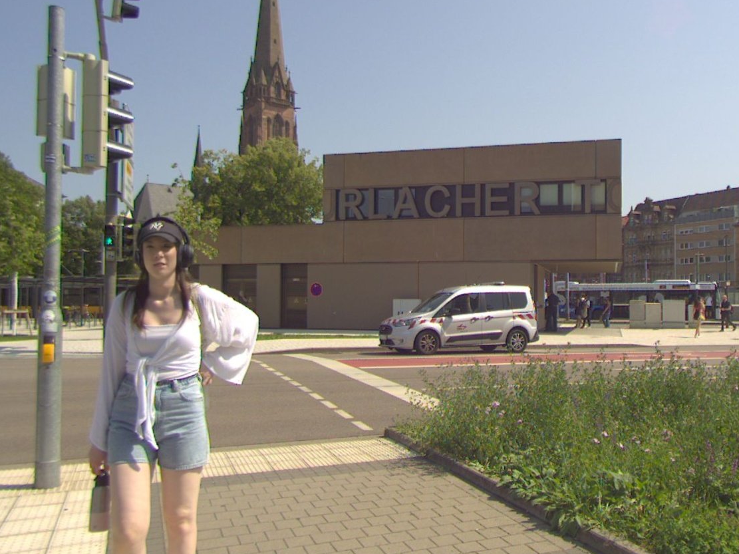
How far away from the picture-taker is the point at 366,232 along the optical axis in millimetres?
28878

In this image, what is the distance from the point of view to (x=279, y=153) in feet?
261

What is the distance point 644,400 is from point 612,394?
23.6 inches

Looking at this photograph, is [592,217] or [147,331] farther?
[592,217]

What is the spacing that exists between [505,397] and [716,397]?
2.62 metres

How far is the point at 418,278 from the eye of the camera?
91.7ft

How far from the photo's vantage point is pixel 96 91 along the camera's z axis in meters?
5.37

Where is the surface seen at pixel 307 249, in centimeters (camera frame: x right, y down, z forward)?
(-269, -120, 2971)

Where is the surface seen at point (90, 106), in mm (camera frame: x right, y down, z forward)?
(-2114, -1254, 5341)

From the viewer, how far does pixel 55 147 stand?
214 inches

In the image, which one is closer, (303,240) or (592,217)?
(592,217)

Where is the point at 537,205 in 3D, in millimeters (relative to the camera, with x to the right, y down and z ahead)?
(7588, -3125, 28876)

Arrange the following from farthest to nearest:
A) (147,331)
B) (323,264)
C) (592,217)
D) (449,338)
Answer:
(323,264) → (592,217) → (449,338) → (147,331)

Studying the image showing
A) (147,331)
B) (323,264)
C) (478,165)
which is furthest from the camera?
(323,264)

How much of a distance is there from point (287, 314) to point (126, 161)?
1309 centimetres

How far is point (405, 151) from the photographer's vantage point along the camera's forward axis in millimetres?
28338

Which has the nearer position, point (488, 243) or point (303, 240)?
point (488, 243)

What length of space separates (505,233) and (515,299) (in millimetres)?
9511

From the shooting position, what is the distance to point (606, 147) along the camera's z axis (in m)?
25.3

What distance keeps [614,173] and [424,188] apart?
25.9 feet

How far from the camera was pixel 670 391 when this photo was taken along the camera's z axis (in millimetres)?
6256

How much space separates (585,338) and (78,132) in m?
18.4

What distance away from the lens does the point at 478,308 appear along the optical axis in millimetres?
17211
